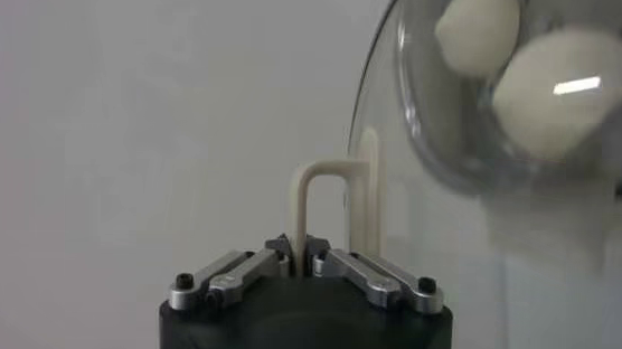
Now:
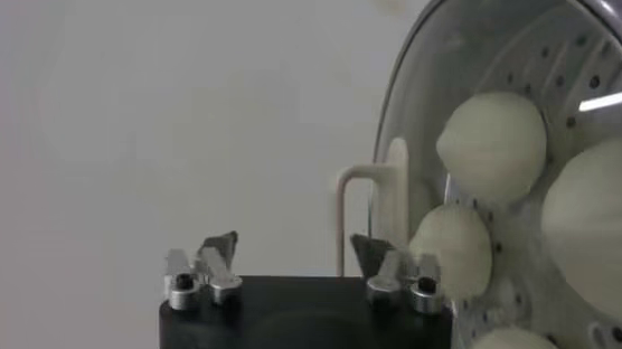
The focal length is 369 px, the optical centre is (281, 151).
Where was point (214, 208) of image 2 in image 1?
[230, 76]
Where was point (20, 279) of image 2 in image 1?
[45, 157]
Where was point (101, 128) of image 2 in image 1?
[111, 4]
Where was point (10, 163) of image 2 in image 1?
[23, 46]
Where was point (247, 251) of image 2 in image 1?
[266, 115]
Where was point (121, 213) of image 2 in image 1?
[138, 86]
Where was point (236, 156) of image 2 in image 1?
[249, 23]
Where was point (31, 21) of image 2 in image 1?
out of view
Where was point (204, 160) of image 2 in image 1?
[217, 29]
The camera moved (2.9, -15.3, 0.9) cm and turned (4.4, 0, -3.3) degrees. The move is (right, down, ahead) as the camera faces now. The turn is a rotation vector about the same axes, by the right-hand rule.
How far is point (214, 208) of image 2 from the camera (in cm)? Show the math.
Match in image 1: (230, 76)
Lens distortion: small
With the camera's turn undone = (230, 76) rotated by (-4.4, 0, 3.3) degrees = (234, 102)
Disparity in y = 102 − 208 = -106 px
Pixels from centre = 102 − 151 = -49 px
Depth = (focal length × move down − pixels from centre × move ahead) ÷ disparity = (369 × (-15.3) − (-49) × 0.9) ÷ (-106) = (-5645.7 − (-44.1)) ÷ (-106) = -5601.6 ÷ (-106) = 52.8 cm
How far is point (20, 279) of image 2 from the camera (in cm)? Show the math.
Match in image 1: (45, 157)
Lens distortion: small
With the camera's turn undone = (45, 157) rotated by (-4.4, 0, 3.3) degrees = (44, 172)
Disparity in y = 172 − 279 = -107 px
Pixels from centre = 172 − 151 = 21 px
Depth = (focal length × move down − pixels from centre × move ahead) ÷ disparity = (369 × (-15.3) − 21 × 0.9) ÷ (-107) = (-5645.7 − 18.9) ÷ (-107) = -5664.6 ÷ (-107) = 52.9 cm
